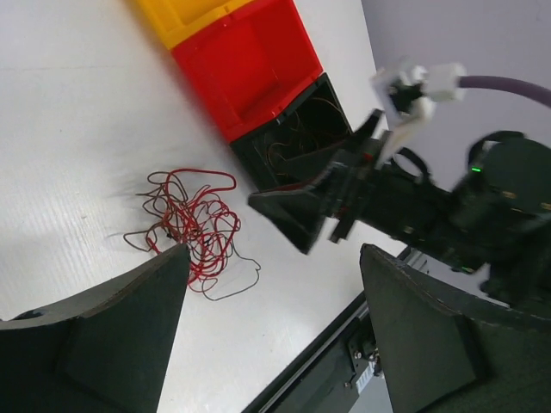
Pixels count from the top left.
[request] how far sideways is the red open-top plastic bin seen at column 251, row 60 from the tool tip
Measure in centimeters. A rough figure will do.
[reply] Something like 4 centimeters left.
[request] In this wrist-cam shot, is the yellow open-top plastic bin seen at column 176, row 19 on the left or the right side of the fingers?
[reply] Should be left.
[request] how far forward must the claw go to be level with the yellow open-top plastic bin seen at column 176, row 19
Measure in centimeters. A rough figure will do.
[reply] 30 centimeters.
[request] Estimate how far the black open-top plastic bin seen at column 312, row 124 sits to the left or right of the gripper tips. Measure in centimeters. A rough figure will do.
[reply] About 6 centimeters right.
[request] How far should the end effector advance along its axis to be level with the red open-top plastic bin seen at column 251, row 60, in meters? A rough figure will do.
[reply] The red open-top plastic bin seen at column 251, row 60: 0.39 meters.
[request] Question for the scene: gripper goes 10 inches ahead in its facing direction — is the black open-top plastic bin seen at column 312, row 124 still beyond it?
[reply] yes
